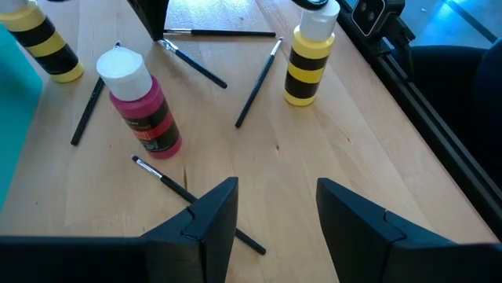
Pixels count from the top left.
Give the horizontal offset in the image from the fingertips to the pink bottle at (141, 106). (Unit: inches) 3.3 inches left.
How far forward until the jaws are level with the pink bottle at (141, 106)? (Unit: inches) ~2.8 inches.
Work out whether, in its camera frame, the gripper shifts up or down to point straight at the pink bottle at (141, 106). Up.
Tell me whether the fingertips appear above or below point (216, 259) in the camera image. Above.
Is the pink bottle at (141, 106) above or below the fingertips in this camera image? Above.
